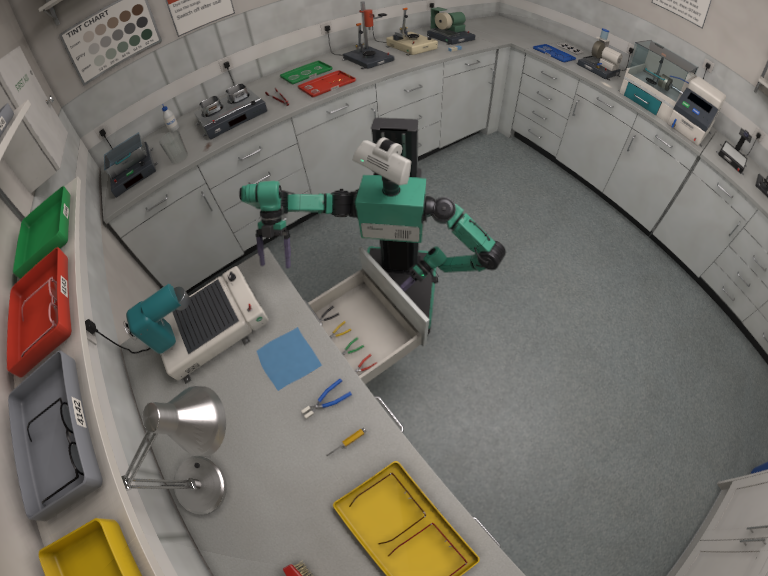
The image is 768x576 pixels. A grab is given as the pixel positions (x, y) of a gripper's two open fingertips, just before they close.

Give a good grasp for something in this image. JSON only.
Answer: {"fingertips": [[82, 477], [103, 502]]}

